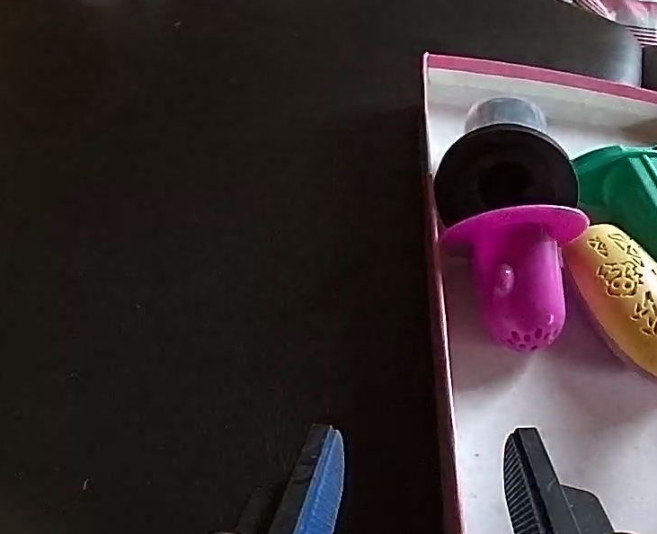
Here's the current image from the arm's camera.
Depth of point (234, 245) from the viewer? 239 millimeters
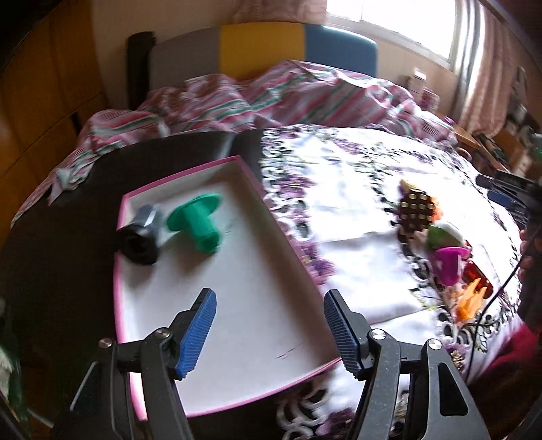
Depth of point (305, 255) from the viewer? 230 millimeters
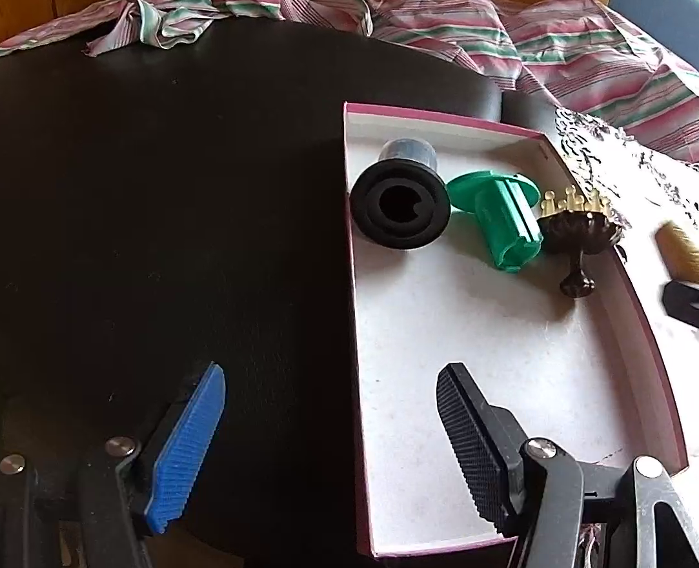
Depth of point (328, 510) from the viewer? 160 millimeters
